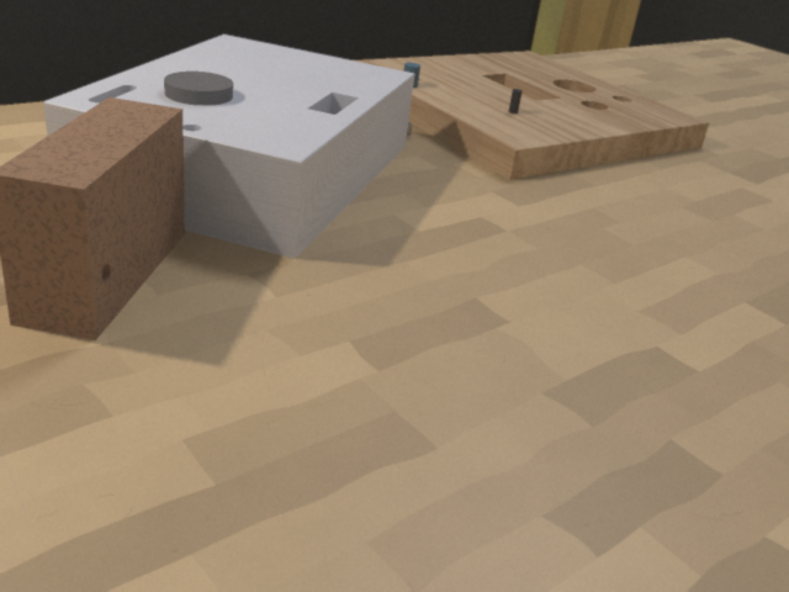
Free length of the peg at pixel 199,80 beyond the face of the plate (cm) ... 0.8
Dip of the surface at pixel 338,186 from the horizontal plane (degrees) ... 90
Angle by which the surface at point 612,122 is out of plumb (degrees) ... 90
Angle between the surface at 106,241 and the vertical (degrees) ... 0
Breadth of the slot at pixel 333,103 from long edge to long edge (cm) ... 1.7
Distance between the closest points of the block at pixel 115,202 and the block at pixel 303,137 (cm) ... 0.4
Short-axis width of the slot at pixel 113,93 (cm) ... 0.9
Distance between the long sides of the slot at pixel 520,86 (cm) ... 2.8
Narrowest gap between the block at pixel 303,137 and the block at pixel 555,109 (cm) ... 3.4
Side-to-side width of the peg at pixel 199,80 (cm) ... 3.6
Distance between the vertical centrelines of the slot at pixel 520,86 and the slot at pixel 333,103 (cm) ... 24.4
